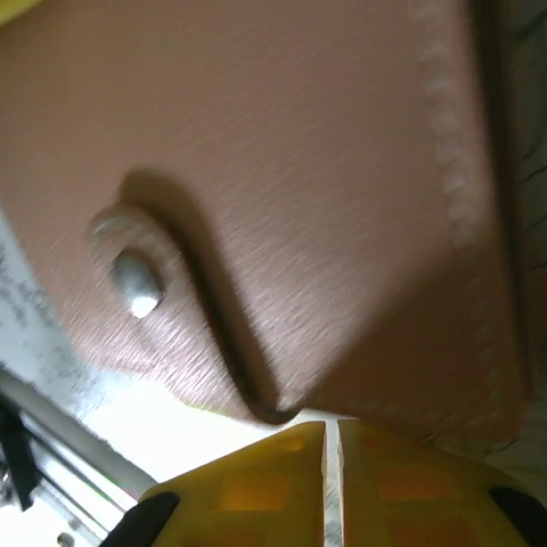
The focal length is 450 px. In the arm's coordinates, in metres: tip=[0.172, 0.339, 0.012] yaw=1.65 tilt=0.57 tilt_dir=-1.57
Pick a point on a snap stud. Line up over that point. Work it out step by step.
Snap stud: at (136, 282)
Spot straight below the gripper: (338, 436)
Offset right in the image ≈ -0.032 m
Offset up in the image ≈ 0.037 m
Image right, in the arm's axes = (cos(yaw), sin(yaw)) = (cos(1.65), sin(1.65)) = (-0.079, 0.997)
Image up, in the arm's axes = (-sin(yaw), cos(yaw)) = (-0.997, -0.079)
Move = offset right × image right + offset up × image up = -0.032 × (-0.079, 0.997) + 0.037 × (-0.997, -0.079) = (-0.034, -0.035) m
New position = tip + move = (0.172, 0.339) + (-0.034, -0.035) = (0.138, 0.304) m
Length of the move = √((-0.034)² + (-0.035)²) = 0.049 m
Lined up before the move (within 0.02 m)? 0.049 ≥ 0.02, so no
